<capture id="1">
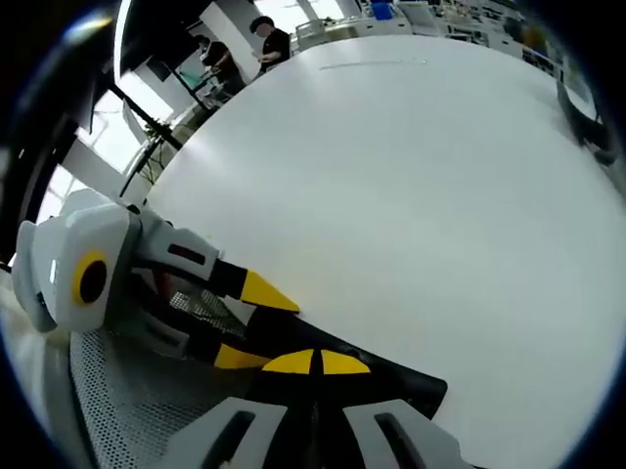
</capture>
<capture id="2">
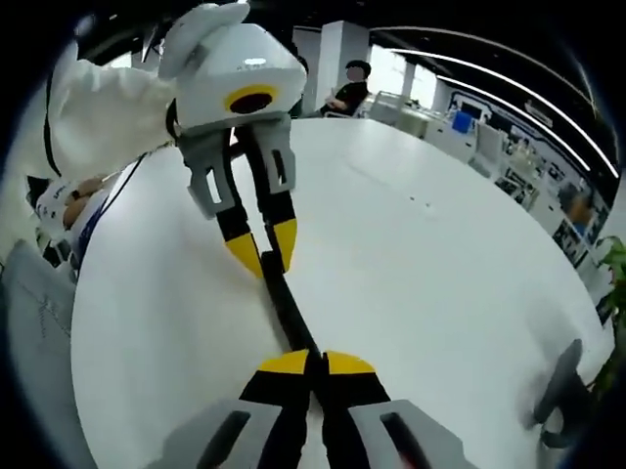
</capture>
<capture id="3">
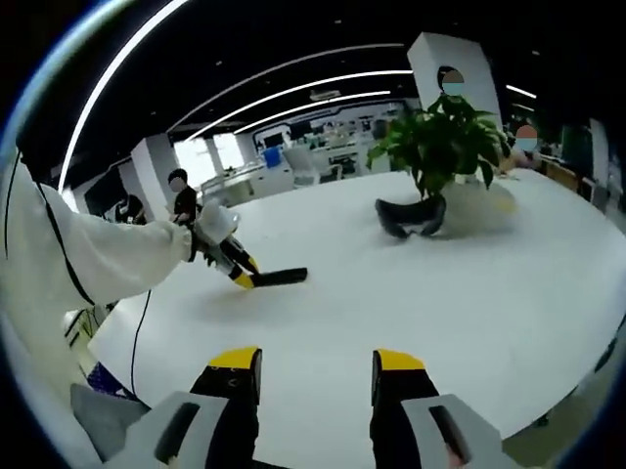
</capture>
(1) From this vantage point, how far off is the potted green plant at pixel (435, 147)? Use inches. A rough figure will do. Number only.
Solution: 14
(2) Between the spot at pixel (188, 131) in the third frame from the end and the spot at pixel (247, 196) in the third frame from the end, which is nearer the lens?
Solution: spot at pixel (247, 196) in the third frame from the end
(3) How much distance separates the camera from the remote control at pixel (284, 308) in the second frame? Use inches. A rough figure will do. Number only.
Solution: 6
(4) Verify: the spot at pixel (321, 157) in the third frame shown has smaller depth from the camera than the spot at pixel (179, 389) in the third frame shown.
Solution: No
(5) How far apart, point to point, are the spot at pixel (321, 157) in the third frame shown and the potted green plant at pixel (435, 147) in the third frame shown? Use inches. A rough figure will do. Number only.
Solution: 106
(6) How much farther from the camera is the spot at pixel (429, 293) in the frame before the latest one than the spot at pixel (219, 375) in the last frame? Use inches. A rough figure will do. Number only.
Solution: 5
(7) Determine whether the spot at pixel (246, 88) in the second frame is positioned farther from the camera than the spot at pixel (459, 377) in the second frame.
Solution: No
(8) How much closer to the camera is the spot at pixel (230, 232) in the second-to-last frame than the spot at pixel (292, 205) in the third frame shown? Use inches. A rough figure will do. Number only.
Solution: 30
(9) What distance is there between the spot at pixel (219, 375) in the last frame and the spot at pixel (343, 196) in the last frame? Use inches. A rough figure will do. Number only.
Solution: 32
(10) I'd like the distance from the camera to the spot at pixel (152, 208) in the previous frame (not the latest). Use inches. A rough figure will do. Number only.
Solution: 11
